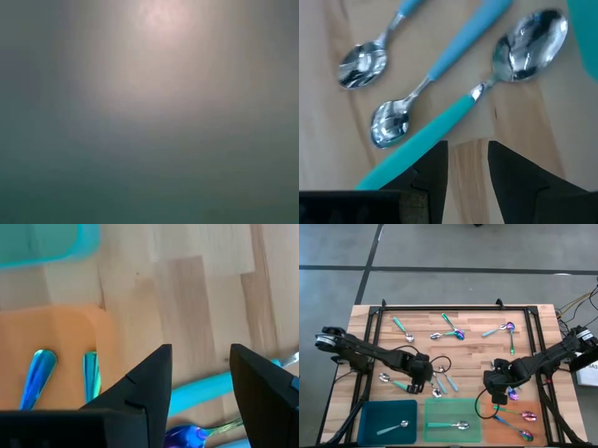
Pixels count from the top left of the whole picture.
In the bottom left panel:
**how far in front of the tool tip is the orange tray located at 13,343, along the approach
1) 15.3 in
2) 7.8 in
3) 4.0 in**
3

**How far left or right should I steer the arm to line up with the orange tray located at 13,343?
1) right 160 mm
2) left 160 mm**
2

